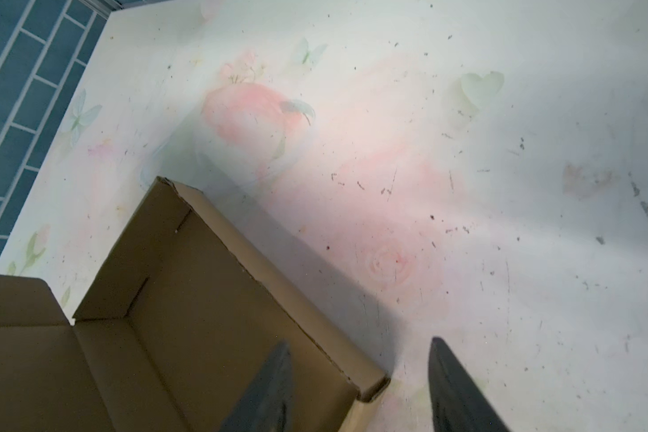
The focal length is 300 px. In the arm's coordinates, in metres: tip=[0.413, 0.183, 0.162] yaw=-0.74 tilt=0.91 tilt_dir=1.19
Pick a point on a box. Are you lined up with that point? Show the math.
Box: pixel (189, 308)
Going straight down, the gripper lands at: (433, 327)
Offset right in the picture ~ -0.249 m
Offset up in the picture ~ 0.012 m
Picture right, in the arm's axes = (cos(yaw), sin(yaw)) = (cos(-0.74), sin(-0.74)) = (0.738, -0.674)
Picture up, in the arm's axes = (-sin(yaw), cos(yaw)) = (0.674, 0.738)
Move = offset right * picture right + offset up * picture up = -0.249 * (0.738, -0.674) + 0.012 * (0.674, 0.738) = (-0.176, 0.177) m
Target = tip + move = (0.413, 0.183) + (-0.176, 0.177) = (0.237, 0.360) m
Distance to move = sqrt((-0.176)**2 + 0.177**2) = 0.250 m
Lined up (within 0.02 m)? 0.250 >= 0.02, so no
